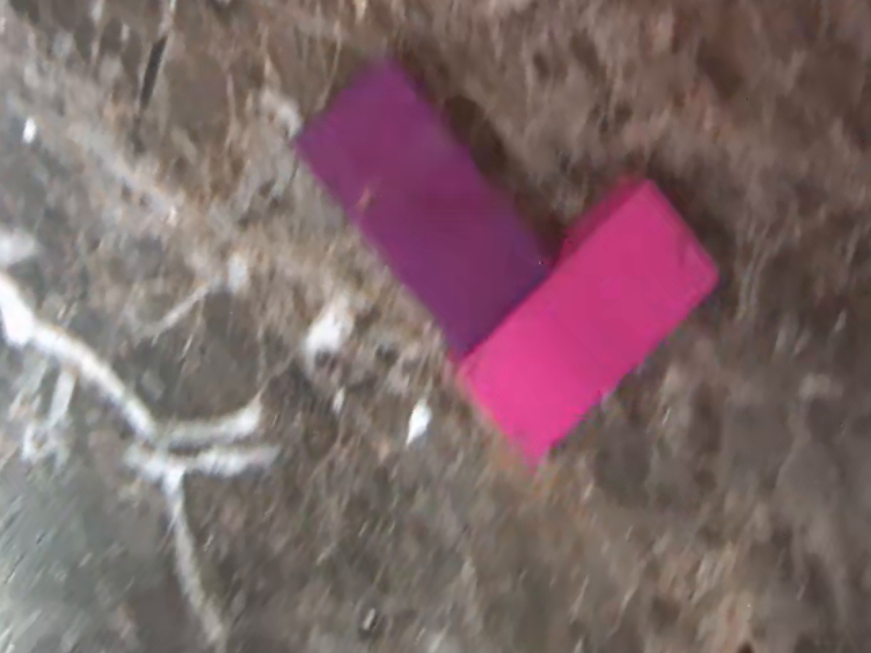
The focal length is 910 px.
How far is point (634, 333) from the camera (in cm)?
21.1
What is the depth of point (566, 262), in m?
0.208
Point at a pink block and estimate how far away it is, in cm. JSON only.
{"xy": [631, 277], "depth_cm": 21.0}
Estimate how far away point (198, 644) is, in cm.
22.1
